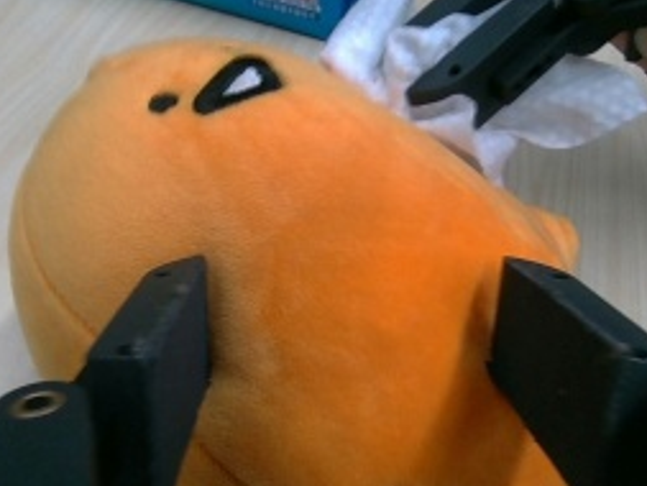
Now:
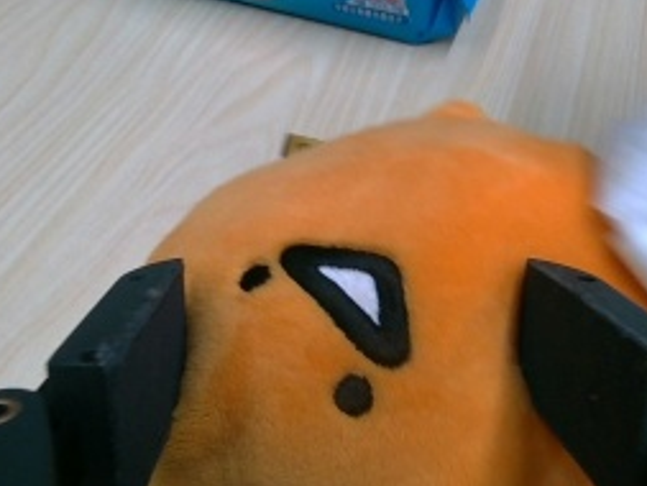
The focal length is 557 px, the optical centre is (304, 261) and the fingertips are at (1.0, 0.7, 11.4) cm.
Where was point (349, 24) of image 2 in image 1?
[265, 19]
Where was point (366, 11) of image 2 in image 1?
[281, 6]
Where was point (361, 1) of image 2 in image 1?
out of view
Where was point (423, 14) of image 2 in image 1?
[334, 11]
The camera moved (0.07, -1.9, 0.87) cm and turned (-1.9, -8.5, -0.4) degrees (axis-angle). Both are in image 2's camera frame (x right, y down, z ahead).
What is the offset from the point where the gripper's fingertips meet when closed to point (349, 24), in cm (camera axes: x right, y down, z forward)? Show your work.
Same point in image 1: (265, 19)
Lens distortion: small
Without the rotation = (265, 19) rotated by (1.9, 8.5, 0.4) degrees = (350, -4)
Parallax in y = -4 - 24 = -28 px
Pixels from centre = -4 - 261 = -265 px
Depth = (focal length · move down - pixels from centre · move ahead) / parallax = (557 · (-1.9) - (-265) · 0.87) / (-28) = (-1058.3 - (-230.55)) / (-28) = -827.75 / (-28) = 29.6 cm
Right of the camera = (x - centre x) · depth / focal length = (349 - 304) · 29.6 / 557 = 2.4 cm
Down from the camera = (y - centre y) · depth / focal length = (24 - 261) · 29.6 / 557 = -12.6 cm
From the fingertips = (right, down, depth) - fingertips = (2.4, -12.6, 29.6) - (1.0, 0.7, 11.4) = (1.4, -13.3, 18.2) cm
Is that point where the fingertips would close? no
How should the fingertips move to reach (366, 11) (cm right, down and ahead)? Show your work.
Same point in image 1: (281, 6)
Lens distortion: small
Without the rotation = (281, 6) rotated by (1.9, 8.5, 0.4) degrees = (366, -18)
Parallax in y = -18 - 11 = -29 px
Pixels from centre = -18 - 261 = -279 px
Depth = (focal length · move down - pixels from centre · move ahead) / parallax = (557 · (-1.9) - (-279) · 0.87) / (-29) = (-1058.3 - (-242.73)) / (-29) = -815.57 / (-29) = 28.1 cm
Right of the camera = (x - centre x) · depth / focal length = (366 - 304) · 28.1 / 557 = 3.1 cm
Down from the camera = (y - centre y) · depth / focal length = (11 - 261) · 28.1 / 557 = -12.6 cm
From the fingertips = (right, down, depth) - fingertips = (3.1, -12.6, 28.1) - (1.0, 0.7, 11.4) = (2.1, -13.3, 16.7) cm
Is that point where the fingertips would close? no
